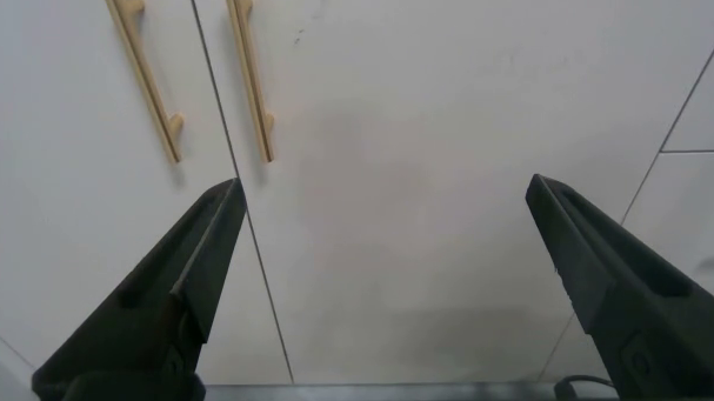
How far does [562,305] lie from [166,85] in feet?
1.540

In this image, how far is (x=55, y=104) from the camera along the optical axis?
0.943 ft

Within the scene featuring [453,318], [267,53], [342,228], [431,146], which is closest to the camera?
[267,53]

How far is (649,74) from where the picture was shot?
27.5 cm

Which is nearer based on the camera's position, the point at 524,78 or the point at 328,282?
the point at 524,78

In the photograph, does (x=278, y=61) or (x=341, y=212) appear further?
(x=341, y=212)

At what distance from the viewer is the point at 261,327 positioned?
0.479 metres

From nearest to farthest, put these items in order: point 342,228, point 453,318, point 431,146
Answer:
point 431,146 < point 342,228 < point 453,318

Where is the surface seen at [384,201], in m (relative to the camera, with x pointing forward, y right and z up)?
(0.349, 0.024, -0.001)

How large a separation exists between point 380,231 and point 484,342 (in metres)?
0.252

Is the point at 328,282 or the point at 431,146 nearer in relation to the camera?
the point at 431,146

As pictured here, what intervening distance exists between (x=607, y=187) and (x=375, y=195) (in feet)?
0.681

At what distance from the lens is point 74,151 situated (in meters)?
0.314

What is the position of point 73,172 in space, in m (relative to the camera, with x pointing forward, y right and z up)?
(0.327, -0.243, 0.024)

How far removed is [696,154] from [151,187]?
469 millimetres

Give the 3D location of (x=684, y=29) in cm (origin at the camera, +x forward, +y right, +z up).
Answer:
(25.6, 22.0, 11.5)

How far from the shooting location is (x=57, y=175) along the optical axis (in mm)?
329

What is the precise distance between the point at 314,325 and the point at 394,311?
10.3 centimetres

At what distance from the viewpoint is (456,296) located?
0.440m

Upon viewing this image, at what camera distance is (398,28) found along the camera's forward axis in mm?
255

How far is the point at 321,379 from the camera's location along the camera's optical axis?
1.876 feet

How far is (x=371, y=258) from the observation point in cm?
39.7

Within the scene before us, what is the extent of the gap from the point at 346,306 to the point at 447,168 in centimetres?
21.7
